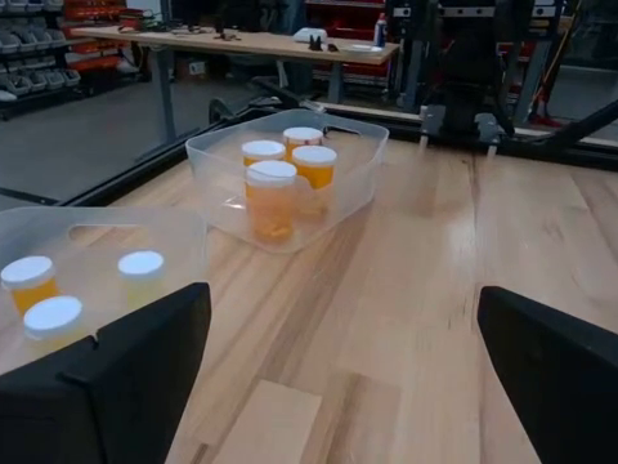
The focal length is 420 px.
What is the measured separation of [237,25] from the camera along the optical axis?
2750 millimetres

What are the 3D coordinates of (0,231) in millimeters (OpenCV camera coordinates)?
(-199, 0, 270)

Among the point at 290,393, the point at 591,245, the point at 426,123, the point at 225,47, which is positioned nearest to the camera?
the point at 290,393

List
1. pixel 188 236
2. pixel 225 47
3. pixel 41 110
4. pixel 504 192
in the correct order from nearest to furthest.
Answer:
pixel 188 236, pixel 504 192, pixel 225 47, pixel 41 110

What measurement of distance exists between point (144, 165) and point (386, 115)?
449 millimetres

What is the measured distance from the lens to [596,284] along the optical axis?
376 mm

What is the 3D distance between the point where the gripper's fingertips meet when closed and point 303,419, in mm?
164

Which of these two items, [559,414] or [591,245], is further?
[591,245]

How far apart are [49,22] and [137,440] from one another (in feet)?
14.669

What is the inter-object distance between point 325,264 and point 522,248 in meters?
0.210

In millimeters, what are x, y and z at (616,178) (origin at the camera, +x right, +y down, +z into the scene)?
(462, -80, 614)

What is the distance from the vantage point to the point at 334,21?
3.191 meters

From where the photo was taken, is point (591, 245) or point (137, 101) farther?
point (137, 101)

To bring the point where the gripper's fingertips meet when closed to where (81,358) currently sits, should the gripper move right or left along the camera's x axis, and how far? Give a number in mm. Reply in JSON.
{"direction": "left", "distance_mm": 48}

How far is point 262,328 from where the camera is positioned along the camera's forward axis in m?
0.309

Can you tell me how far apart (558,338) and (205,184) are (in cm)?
38.4

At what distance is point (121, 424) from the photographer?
0.067 meters

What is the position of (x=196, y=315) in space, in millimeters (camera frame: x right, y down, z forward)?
(-26, 19, 96)

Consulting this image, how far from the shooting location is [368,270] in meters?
0.380

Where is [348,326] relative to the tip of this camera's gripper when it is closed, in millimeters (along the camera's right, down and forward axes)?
(18, 51, 205)

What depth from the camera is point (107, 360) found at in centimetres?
6.6

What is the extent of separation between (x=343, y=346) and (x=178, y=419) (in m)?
0.218

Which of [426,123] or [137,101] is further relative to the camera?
[137,101]

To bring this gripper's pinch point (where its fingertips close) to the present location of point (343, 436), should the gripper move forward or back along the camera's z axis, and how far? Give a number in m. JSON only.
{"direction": "forward", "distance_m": 0.127}

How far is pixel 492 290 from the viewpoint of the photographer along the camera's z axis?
0.102 meters

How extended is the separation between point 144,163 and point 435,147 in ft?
1.498

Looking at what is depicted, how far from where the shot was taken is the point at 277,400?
25.6 centimetres
